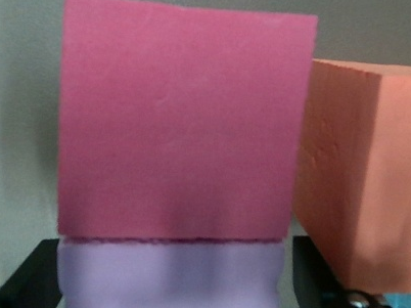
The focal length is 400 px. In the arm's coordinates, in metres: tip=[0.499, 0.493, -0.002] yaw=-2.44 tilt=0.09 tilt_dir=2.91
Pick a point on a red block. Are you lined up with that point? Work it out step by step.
Red block: at (183, 127)
Where the gripper would land: (178, 237)
Gap right in the image: about 0.004 m
Gap up in the image: about 0.065 m
Image right, in the arm's axes = (cos(yaw), sin(yaw)) = (cos(-2.44), sin(-2.44)) = (-0.764, -0.645)
Image up, in the arm's axes = (-sin(yaw), cos(yaw)) = (0.645, -0.764)
Move = gap right * image right + gap up * image up = 0.004 * (-0.764, -0.645) + 0.065 * (0.645, -0.764) = (0.039, -0.052) m
Goal = tip + move = (0.499, 0.493) + (0.039, -0.052) = (0.538, 0.441) m
Length of the move = sqrt(0.039^2 + (-0.052)^2) = 0.065 m
Lined up (within 0.02 m)? 0.065 >= 0.02, so no
